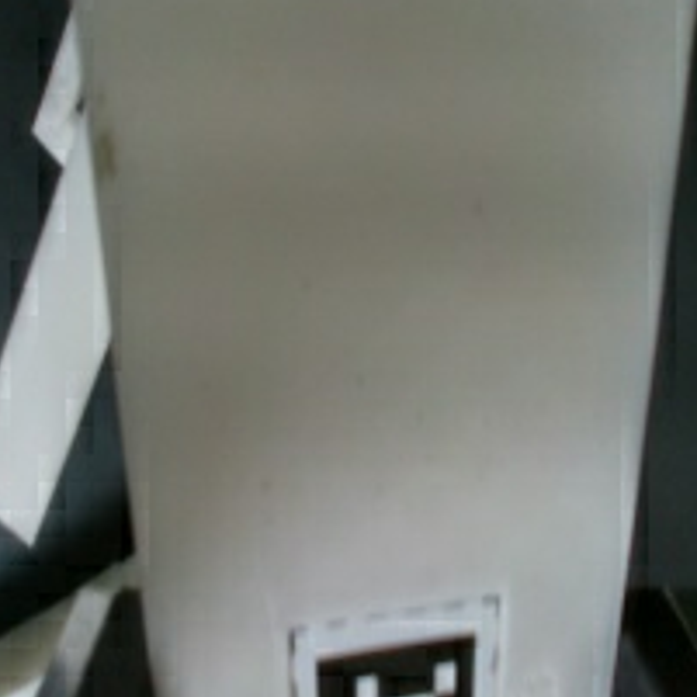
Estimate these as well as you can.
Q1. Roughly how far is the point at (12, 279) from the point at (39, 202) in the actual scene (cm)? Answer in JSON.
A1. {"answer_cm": 2}

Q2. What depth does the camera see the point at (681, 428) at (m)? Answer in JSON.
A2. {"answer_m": 0.28}

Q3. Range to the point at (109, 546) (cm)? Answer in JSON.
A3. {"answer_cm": 24}

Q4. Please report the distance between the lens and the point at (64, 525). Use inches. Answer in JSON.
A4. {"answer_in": 9}

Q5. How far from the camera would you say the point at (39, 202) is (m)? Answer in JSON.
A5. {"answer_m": 0.21}

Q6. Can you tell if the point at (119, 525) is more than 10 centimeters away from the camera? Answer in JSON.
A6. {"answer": true}

